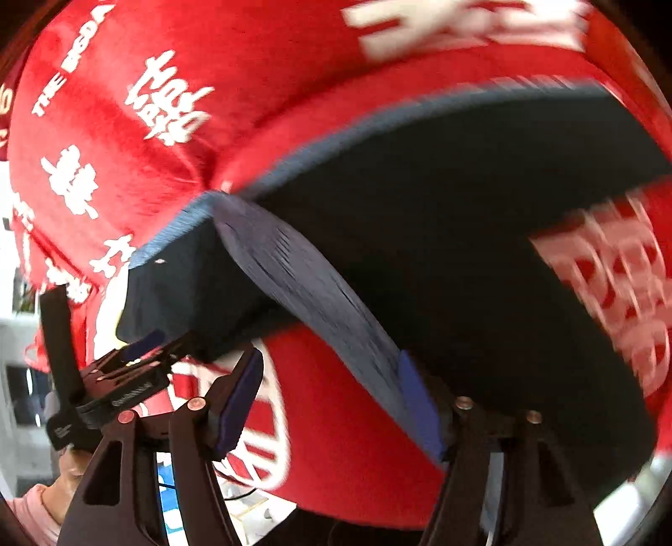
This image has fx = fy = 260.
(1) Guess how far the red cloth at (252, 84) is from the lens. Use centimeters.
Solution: Around 19.9 cm
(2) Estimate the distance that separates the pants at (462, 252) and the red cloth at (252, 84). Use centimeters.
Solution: Around 24.9 cm
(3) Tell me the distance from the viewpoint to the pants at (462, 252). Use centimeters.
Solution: Around 15.7 cm
